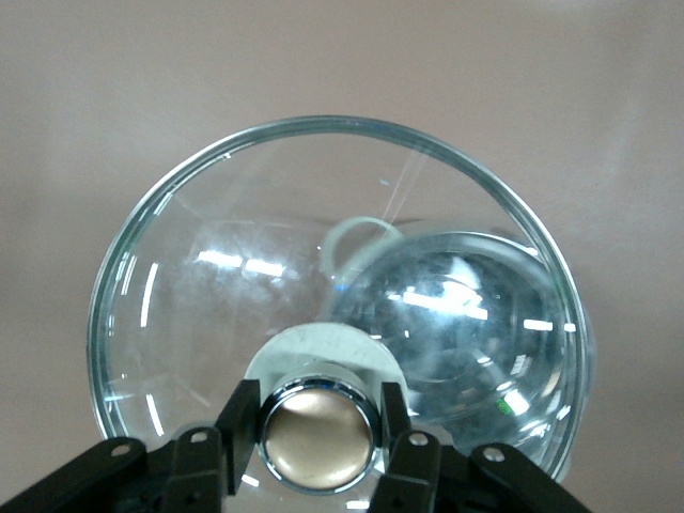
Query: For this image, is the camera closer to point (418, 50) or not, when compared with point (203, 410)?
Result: no
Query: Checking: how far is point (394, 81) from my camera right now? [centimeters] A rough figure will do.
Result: approximately 45 centimeters
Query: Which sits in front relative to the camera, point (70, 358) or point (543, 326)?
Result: point (543, 326)
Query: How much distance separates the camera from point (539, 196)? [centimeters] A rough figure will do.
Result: approximately 46 centimeters
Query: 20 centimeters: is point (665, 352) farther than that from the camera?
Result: yes
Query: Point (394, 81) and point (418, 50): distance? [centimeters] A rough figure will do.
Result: approximately 4 centimeters
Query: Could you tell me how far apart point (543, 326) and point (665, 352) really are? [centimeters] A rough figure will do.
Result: approximately 37 centimeters
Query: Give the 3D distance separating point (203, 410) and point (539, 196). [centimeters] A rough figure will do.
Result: approximately 40 centimeters
